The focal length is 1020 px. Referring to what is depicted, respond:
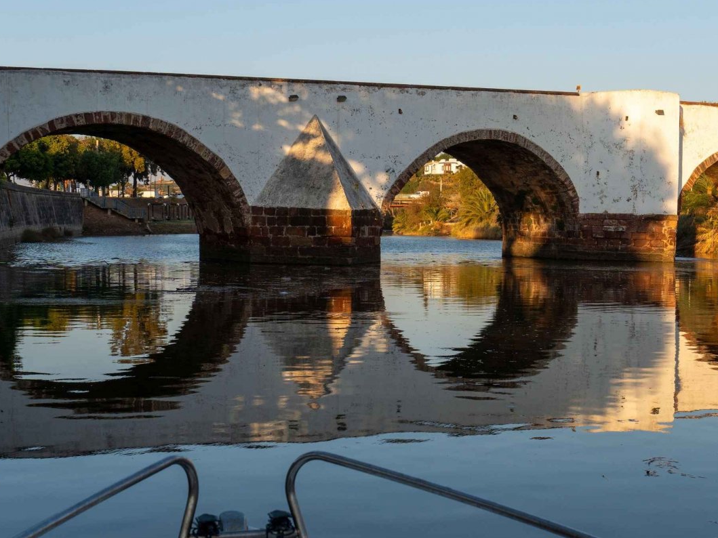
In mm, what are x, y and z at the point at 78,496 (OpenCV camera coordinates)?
(-1175, 957, 4335)

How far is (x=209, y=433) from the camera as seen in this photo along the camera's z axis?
5582 millimetres

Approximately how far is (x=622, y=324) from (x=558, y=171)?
530 inches

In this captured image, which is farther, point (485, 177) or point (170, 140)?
point (485, 177)

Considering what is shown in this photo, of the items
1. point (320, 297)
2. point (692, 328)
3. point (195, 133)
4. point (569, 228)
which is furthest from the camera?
point (569, 228)

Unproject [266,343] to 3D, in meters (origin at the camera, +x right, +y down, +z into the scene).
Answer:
(-0.84, 0.69, 9.39)

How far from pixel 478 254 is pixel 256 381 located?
27249 millimetres

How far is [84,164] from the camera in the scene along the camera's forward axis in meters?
64.7

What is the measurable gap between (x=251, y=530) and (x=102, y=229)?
187ft

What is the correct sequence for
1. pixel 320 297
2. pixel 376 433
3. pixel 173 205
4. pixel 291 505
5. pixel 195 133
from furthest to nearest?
pixel 173 205 > pixel 195 133 > pixel 320 297 > pixel 376 433 > pixel 291 505

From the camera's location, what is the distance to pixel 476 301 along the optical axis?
14480 mm

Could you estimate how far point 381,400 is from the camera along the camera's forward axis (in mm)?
6644

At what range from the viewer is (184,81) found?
21193 mm

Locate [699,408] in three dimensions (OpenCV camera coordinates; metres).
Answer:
(2.19, 0.90, 6.46)

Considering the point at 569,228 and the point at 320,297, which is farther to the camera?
the point at 569,228

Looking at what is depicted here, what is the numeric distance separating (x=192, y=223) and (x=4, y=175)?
60.7 feet

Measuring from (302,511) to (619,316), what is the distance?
340 inches

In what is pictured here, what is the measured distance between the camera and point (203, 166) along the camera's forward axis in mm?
22178

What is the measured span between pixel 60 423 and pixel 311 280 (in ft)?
39.1

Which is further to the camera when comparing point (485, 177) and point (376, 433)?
point (485, 177)

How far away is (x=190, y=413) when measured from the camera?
6.12m

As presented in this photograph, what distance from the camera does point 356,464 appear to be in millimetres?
2558

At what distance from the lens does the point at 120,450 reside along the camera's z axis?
5175 millimetres
